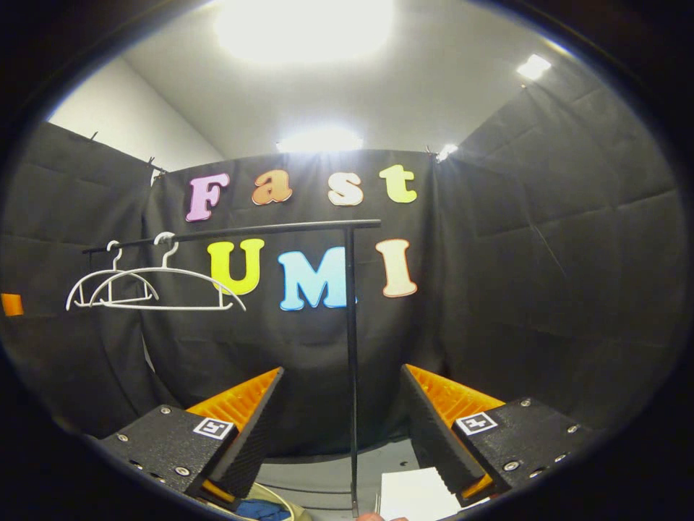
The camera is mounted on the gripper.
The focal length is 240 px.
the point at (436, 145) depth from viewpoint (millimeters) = 2750
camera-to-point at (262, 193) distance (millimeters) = 1152
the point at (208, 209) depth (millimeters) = 1105
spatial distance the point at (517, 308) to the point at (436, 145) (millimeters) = 3046
